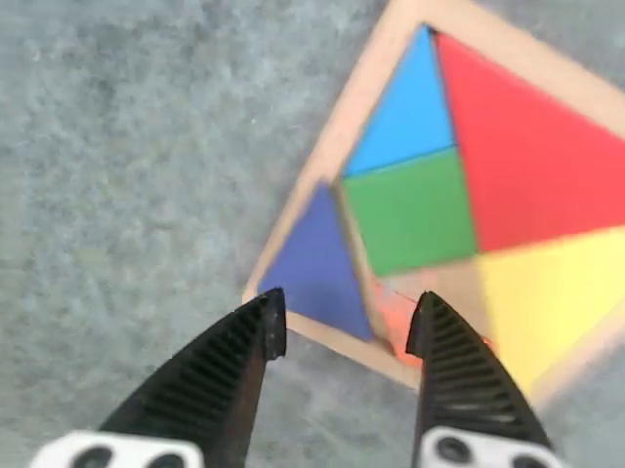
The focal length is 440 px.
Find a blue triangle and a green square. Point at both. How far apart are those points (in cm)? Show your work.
Blue triangle: at (408, 126), depth ≈ 13.9 cm
Green square: at (408, 207), depth ≈ 15.2 cm
Difference in the image plane ≈ 2.5 cm
Depth difference = 15.2 − 13.9 = 1.3 cm
Total distance = √(difference in the image plane² + depth difference²) = √(2.5² + 1.3²) = 2.8 cm
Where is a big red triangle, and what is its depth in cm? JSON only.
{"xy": [545, 170], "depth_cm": 14.3}
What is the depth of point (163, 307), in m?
0.186
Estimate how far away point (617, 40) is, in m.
0.131
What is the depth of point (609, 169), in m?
0.140
